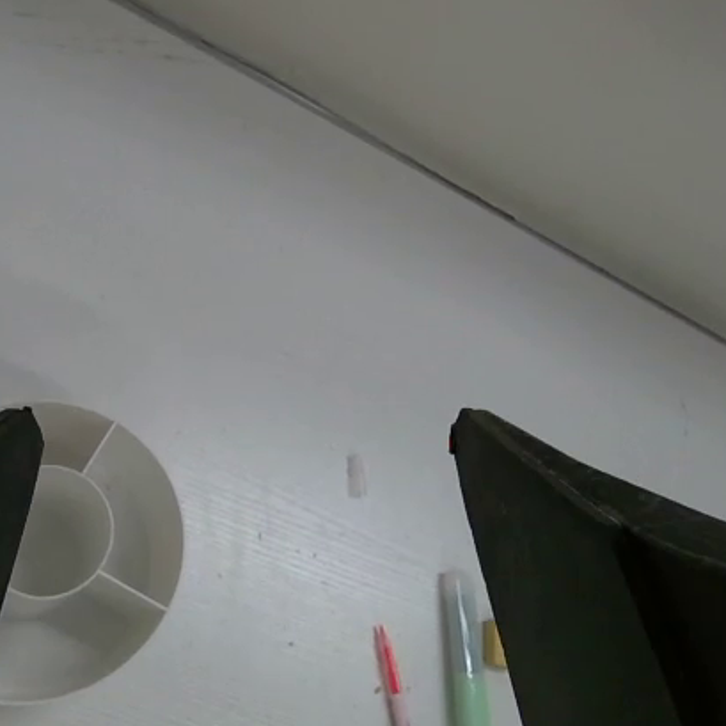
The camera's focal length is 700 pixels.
Centering the tool tip on the green marker calls for a sideways translation of 145 mm right.
For the fingertips to be even with the green marker, the arm must advance 98 mm.
